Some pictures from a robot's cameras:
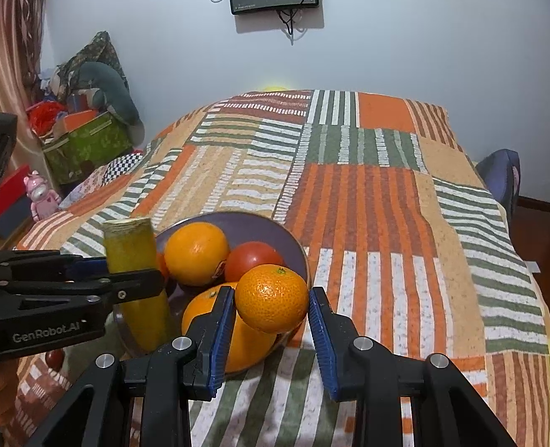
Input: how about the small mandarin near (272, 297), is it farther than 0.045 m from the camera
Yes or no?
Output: Yes
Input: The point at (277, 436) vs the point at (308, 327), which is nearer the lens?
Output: point at (277, 436)
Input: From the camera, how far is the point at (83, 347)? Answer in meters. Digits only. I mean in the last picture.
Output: 0.182
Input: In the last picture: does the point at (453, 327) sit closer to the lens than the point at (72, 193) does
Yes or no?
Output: Yes
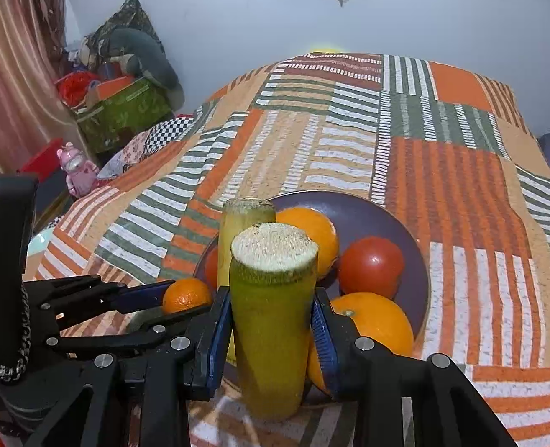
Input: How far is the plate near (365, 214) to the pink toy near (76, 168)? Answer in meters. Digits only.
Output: 0.906
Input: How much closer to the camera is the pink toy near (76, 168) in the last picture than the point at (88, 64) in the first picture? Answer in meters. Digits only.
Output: 0.317
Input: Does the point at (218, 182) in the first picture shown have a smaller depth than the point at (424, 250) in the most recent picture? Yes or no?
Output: No
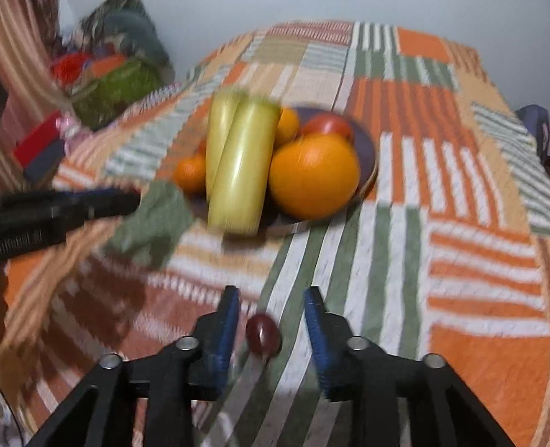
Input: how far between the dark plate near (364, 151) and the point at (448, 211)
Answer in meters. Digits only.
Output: 0.092
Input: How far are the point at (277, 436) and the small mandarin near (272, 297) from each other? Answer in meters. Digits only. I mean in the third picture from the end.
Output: 0.105
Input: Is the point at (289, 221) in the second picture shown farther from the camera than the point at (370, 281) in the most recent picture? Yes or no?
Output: Yes
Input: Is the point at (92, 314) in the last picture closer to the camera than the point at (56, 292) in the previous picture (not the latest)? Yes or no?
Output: No
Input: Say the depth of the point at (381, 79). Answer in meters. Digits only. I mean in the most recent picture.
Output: 0.351
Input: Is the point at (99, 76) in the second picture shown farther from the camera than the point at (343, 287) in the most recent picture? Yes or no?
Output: Yes
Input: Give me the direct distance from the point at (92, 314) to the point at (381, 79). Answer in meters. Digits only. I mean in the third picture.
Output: 0.488
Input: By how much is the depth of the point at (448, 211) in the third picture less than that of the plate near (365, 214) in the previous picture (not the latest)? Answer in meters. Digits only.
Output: 0.050
